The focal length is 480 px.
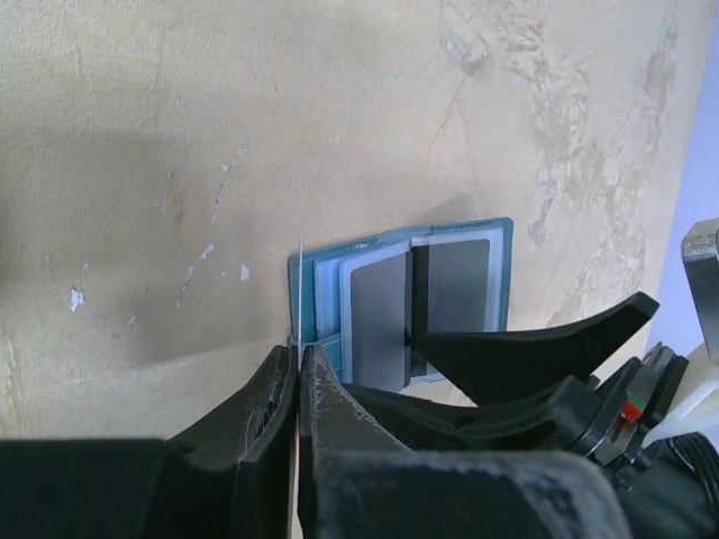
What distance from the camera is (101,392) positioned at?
18.1 cm

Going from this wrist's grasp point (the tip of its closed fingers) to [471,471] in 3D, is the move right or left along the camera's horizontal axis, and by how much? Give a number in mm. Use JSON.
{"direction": "right", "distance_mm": 25}

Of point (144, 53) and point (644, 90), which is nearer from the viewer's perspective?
point (144, 53)

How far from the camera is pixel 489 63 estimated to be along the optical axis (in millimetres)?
313

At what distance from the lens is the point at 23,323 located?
0.519ft

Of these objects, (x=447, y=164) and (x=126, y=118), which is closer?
(x=126, y=118)

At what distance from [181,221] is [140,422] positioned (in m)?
0.086

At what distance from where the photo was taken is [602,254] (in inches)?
19.75

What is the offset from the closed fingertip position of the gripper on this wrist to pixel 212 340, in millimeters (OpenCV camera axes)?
(-48, 5, 64)

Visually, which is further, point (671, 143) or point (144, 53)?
point (671, 143)

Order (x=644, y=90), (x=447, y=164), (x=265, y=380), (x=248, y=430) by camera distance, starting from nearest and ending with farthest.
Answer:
(x=248, y=430) → (x=265, y=380) → (x=447, y=164) → (x=644, y=90)

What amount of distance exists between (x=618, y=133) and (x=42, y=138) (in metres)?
0.481

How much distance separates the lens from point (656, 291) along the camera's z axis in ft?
2.150

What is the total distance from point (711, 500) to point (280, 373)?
0.516ft

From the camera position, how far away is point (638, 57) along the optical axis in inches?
18.55

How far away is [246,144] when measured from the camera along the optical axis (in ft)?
0.673

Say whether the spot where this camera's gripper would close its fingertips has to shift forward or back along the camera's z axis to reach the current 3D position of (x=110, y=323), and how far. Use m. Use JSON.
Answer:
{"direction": "forward", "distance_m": 0.032}

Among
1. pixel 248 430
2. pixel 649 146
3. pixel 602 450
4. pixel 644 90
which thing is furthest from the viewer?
pixel 649 146

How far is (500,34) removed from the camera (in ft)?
1.032

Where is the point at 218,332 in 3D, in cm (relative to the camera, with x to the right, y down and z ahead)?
(-6.4, 2.9, 21.3)

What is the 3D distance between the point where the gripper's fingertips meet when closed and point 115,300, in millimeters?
83

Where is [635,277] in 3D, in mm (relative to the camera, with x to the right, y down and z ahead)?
(324, 10, 588)

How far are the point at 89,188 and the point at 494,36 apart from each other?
261 millimetres

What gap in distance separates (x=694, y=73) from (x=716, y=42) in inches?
2.65

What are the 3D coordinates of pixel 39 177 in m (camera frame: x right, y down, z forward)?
(-0.107, -0.031, 0.154)

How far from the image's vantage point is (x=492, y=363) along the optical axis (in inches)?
10.26

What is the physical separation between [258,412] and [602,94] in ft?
1.483
